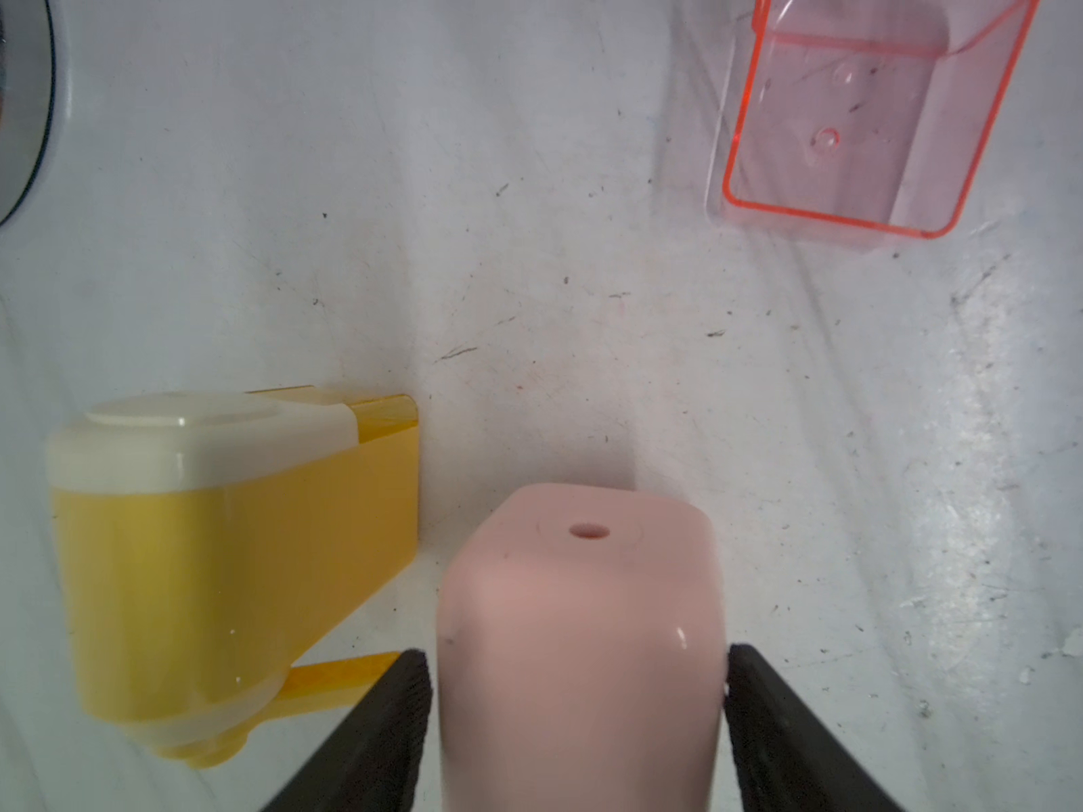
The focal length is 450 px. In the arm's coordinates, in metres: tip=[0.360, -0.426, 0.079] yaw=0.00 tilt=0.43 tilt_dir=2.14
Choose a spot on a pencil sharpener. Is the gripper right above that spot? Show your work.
Pencil sharpener: pixel (580, 633)
Spot straight below the gripper: (550, 663)
Offset right in the image ≈ 0.010 m
Offset up in the image ≈ 0.020 m
Image right, in the arm's axes = (cos(yaw), sin(yaw)) = (cos(0.00), sin(0.00)) = (1.000, 0.000)
Image up, in the arm's axes = (-sin(yaw), cos(yaw)) = (0.000, 1.000)
Move = offset right * image right + offset up * image up = 0.010 * (1.000, 0.000) + 0.020 * (0.000, 1.000) = (0.010, 0.020) m
Target = tip + move = (0.360, -0.426) + (0.010, 0.020) = (0.370, -0.406) m
Distance to move = sqrt(0.010^2 + 0.020^2) = 0.022 m
Lined up (within 0.02 m)? 0.022 >= 0.02, so no
